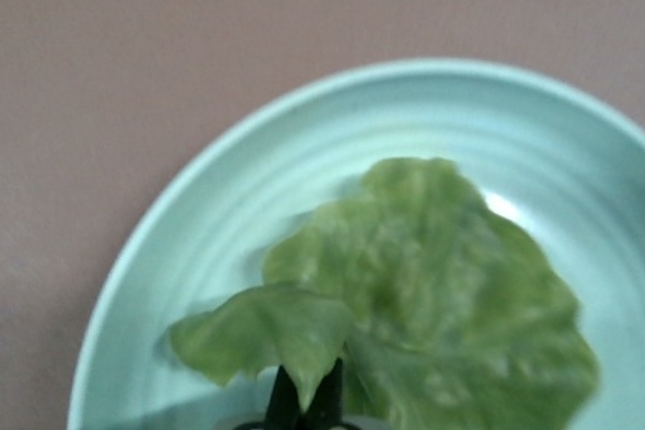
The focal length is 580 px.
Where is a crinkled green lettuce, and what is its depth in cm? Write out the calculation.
Position in the image: (444, 310)
Edge pixels: (271, 249), (598, 367)
Span in pixels = √((598 − 271)² + (367 − 249)²) = 348 px
True span ≈ 9.7 cm
Distance from the camera = focal length × true span ÷ span in pixels = 580 × 9.7 ÷ 348 = 16.2 cm
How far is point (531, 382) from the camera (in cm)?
15.8
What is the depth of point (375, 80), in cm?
15.9
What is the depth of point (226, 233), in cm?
15.6
